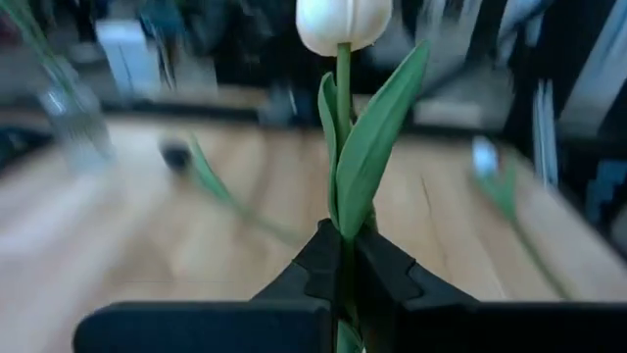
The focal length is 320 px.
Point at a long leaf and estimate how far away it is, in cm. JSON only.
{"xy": [366, 151], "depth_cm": 9.2}
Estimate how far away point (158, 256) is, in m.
0.299
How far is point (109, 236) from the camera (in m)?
0.319
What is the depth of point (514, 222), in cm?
37.2
